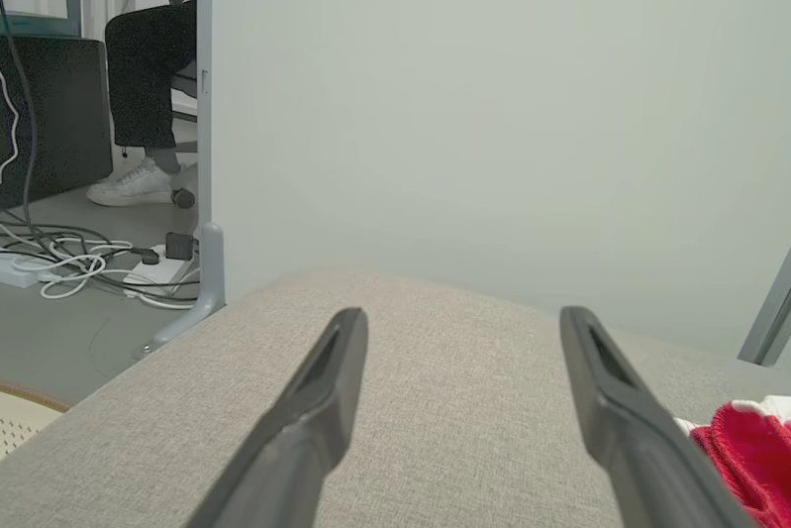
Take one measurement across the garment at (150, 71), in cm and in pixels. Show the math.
True size: about 46.0 cm
Edge pixels: (150, 8), (150, 156)
Apparent size = 156 - 8 = 148 px
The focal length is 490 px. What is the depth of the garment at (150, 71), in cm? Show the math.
Depth = focal length * true size / apparent size = 490 * 46.0 / 148 = 152.3 cm
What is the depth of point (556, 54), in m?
0.65
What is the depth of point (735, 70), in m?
0.63
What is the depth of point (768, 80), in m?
0.63
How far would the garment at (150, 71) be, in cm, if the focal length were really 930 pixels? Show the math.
Depth = focal length * true size / apparent size = 930 * 46.0 / 148 = 289.1 cm
